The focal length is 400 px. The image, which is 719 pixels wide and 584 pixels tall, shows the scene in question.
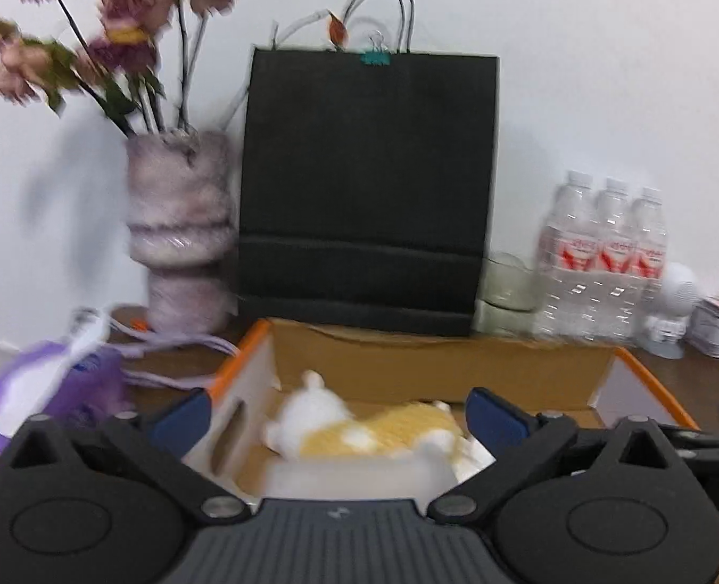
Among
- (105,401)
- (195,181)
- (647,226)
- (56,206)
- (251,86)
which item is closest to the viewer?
(105,401)

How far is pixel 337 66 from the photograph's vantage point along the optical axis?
349 mm

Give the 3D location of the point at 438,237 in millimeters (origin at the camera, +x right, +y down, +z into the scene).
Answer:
(77, -53, 379)

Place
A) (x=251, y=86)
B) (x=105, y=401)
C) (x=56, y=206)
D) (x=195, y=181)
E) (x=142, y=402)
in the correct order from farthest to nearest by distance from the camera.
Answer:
1. (x=56, y=206)
2. (x=195, y=181)
3. (x=251, y=86)
4. (x=142, y=402)
5. (x=105, y=401)

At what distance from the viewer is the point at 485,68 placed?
322 mm

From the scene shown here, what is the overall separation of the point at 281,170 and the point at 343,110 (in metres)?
0.085

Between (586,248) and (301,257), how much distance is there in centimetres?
34.1

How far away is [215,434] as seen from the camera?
21.7 cm

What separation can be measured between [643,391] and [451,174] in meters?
0.263

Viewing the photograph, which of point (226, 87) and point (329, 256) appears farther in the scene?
point (226, 87)

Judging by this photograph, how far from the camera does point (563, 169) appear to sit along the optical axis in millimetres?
455

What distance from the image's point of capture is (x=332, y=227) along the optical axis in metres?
0.387

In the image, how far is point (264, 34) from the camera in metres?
0.421

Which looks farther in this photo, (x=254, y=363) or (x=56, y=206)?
(x=56, y=206)

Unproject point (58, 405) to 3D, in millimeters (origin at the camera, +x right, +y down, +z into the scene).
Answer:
(-186, 71, 187)

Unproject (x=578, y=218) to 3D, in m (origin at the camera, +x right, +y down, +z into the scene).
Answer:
(0.271, -0.091, 0.432)

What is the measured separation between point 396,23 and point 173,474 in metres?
0.511

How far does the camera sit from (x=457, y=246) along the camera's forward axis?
379 millimetres

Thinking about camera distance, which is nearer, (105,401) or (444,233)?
(105,401)

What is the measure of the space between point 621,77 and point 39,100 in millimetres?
906

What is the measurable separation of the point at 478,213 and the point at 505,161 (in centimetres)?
14.8

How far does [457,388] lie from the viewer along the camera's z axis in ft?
1.102

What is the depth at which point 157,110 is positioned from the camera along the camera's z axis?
1.133 feet
